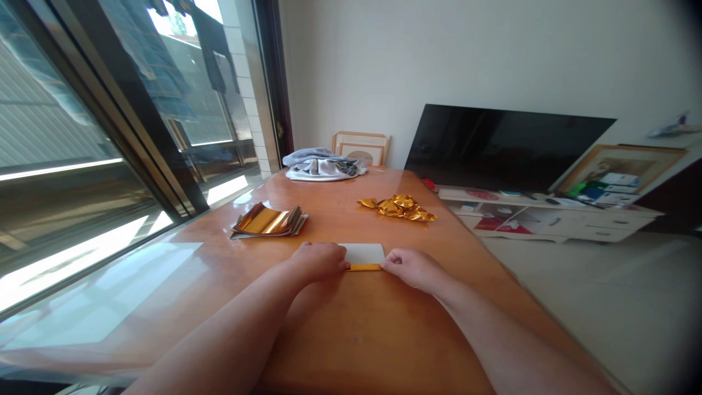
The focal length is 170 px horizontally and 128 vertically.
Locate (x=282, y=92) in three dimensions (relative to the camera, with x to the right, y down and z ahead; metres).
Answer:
(-0.460, -0.960, 1.150)

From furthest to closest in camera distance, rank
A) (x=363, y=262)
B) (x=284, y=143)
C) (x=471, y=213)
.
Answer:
(x=471, y=213) → (x=284, y=143) → (x=363, y=262)

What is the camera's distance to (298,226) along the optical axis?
46.9 centimetres

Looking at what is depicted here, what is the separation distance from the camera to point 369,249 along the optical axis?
40.5 centimetres

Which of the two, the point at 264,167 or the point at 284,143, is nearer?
the point at 284,143

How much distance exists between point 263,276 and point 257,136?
5.011 feet

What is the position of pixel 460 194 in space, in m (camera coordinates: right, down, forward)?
(0.892, -0.089, 1.442)

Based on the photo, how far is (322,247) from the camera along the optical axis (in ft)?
1.024

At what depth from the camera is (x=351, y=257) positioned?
38.0cm

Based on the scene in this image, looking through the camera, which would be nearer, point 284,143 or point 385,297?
point 385,297

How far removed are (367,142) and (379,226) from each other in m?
1.304

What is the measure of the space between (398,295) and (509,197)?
1.770m

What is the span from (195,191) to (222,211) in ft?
0.885

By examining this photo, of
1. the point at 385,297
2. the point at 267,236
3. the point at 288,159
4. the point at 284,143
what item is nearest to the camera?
the point at 385,297

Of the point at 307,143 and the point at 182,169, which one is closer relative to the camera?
the point at 182,169

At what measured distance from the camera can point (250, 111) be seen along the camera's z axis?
1.220 metres

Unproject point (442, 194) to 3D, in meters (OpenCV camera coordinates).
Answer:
(0.733, -0.091, 1.423)

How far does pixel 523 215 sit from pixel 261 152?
2.453m

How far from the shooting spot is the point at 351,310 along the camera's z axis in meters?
0.284

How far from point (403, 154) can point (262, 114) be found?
1.087 meters

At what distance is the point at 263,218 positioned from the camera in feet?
1.456

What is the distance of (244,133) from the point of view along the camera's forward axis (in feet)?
9.300

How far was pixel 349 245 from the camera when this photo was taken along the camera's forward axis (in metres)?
0.411
